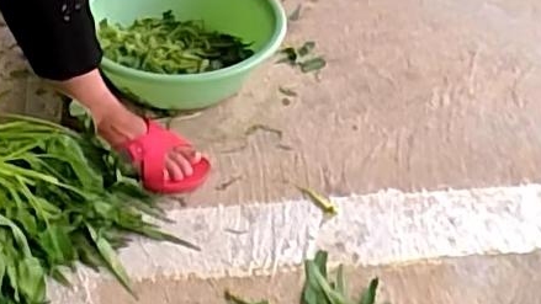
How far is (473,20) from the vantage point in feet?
4.884

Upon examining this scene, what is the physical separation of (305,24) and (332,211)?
1.620ft

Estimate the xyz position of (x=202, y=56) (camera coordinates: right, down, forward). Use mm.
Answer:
(-124, -173, 1263)

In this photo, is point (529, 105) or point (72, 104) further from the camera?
point (529, 105)

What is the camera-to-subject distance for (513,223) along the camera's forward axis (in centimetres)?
110.4

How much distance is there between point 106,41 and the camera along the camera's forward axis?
122.6 cm

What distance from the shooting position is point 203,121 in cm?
118.2

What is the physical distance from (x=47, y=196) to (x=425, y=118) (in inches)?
24.91

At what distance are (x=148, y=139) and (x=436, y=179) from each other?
17.58 inches

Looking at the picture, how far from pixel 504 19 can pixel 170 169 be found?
817mm

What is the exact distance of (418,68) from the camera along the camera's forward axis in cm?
132.6

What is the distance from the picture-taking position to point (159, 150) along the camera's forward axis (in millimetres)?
1061

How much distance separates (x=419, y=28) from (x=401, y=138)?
0.335 metres

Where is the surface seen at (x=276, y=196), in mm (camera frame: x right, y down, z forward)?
(6, 66, 1080)

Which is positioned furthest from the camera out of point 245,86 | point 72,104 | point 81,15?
point 245,86

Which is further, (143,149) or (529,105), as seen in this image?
(529,105)

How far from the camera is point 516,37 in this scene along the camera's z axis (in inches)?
57.25

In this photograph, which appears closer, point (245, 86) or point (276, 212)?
point (276, 212)

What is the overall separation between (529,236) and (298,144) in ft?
1.171

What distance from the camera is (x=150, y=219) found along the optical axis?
40.23 inches

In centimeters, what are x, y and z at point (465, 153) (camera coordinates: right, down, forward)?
(30.4, 0.0, 118.6)

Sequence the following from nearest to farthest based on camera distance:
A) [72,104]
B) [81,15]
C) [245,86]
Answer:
[81,15], [72,104], [245,86]

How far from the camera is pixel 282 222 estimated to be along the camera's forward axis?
3.426 feet
